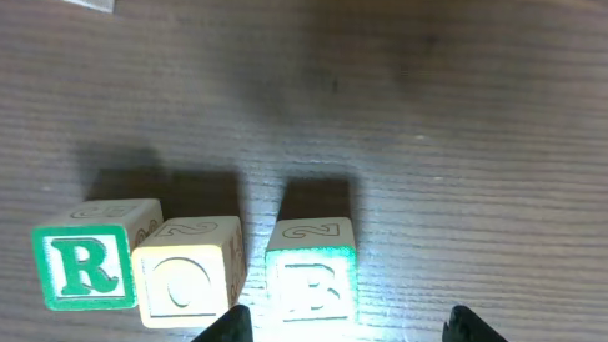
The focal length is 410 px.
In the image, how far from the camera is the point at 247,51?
0.15m

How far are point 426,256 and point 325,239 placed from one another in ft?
0.17

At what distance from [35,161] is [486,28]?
0.17 m

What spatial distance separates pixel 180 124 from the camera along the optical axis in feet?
0.51

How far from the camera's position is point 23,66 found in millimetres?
154

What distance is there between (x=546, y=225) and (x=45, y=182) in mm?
197

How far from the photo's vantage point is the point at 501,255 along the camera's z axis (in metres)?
0.16

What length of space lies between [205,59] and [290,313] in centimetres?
9.4

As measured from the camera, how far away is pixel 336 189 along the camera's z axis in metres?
0.16

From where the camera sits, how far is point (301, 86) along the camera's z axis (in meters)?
0.15

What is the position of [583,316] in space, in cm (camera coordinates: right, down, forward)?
(12.3, 6.4, 16.4)

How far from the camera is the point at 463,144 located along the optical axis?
0.15 meters

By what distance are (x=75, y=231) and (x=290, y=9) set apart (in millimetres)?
102

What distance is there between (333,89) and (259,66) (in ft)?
0.09

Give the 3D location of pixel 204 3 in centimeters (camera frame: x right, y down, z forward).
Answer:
(-3.4, -5.8, 14.6)

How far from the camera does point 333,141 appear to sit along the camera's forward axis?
15.4cm

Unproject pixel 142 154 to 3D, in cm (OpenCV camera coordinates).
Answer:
(-6.0, -0.6, 15.8)

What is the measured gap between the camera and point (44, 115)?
157 millimetres
